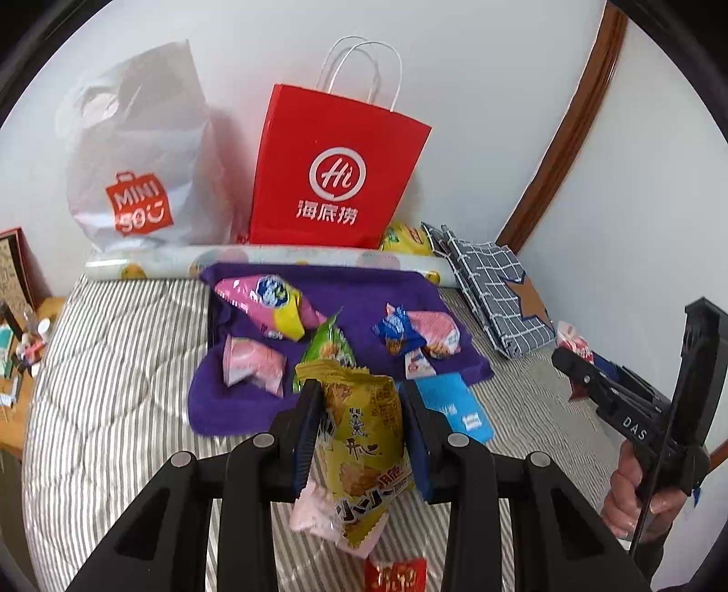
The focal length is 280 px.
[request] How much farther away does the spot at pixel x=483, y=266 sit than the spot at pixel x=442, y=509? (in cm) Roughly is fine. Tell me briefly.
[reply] Something like 35 cm.
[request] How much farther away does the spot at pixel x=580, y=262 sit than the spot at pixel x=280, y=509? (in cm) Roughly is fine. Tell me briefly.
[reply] Something like 35 cm.
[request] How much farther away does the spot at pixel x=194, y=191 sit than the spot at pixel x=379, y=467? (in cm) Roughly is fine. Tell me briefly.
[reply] Something like 19 cm.
